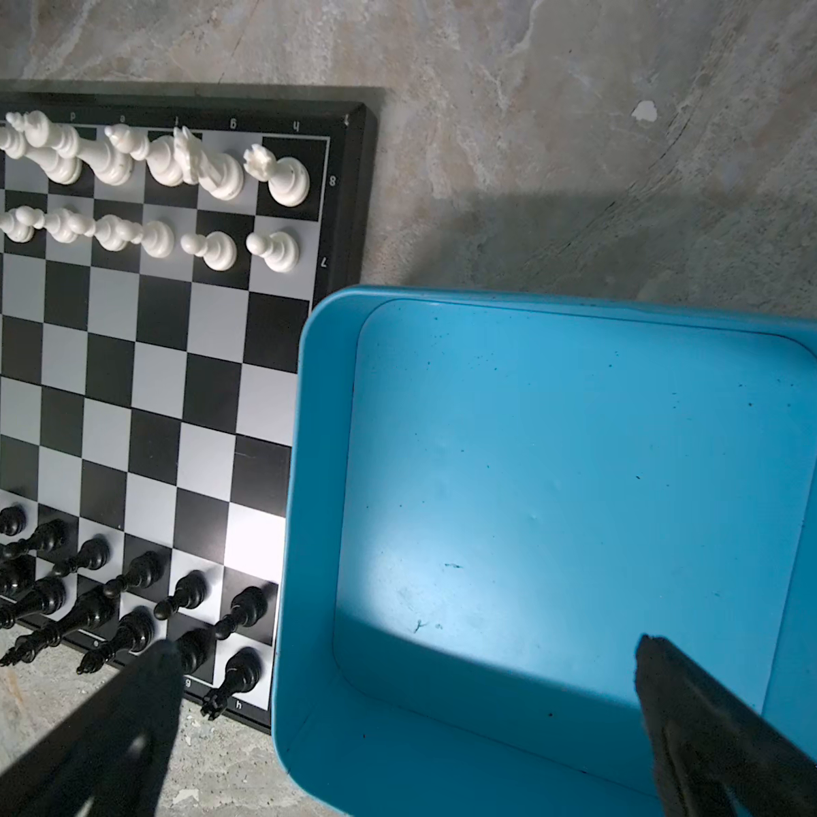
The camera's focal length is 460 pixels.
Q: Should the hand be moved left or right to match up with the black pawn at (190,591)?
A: Left.
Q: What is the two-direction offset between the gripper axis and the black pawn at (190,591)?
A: Left by 10.6 cm / down by 9.5 cm.
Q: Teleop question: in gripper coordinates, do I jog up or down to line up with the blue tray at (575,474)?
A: Down.
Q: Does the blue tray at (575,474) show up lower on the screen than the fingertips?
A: No.
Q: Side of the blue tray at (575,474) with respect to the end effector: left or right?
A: Right.
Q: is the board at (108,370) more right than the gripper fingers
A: No.
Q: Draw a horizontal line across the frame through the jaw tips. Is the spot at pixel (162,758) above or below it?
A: Below.
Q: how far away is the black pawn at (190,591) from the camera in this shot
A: About 22.9 cm.
